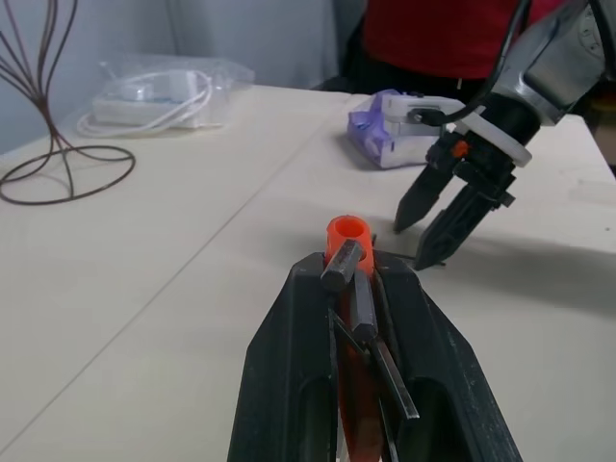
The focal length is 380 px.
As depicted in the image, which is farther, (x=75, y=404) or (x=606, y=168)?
(x=606, y=168)

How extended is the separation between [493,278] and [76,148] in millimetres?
540

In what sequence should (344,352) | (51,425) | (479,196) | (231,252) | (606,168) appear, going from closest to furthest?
(344,352) → (51,425) → (479,196) → (231,252) → (606,168)

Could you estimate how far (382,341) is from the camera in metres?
0.065

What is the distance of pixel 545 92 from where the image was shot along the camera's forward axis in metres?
0.253

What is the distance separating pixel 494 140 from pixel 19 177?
52.1 centimetres

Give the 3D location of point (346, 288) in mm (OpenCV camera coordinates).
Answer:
(8, 10, 73)

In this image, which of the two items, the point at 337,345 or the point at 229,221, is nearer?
the point at 337,345

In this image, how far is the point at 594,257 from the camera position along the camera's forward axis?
32.7 cm

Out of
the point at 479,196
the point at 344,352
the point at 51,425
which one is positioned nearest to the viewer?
the point at 344,352

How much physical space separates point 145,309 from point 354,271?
25.3cm

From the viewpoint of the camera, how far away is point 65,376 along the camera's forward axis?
24.1 cm

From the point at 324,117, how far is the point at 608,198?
397 millimetres

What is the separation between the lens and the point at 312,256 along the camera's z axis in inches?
3.55

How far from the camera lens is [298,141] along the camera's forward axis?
53.7 centimetres

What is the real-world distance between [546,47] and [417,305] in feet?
0.854

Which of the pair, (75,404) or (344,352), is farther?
(75,404)

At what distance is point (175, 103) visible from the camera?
1.883 ft

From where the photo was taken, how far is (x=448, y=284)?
11.71 inches

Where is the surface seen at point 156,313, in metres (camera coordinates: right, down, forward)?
(-0.112, 0.058, 0.284)

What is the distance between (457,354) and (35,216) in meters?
0.454

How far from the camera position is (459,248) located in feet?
1.092

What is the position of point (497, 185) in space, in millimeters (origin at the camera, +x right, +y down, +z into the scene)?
(136, -36, 269)
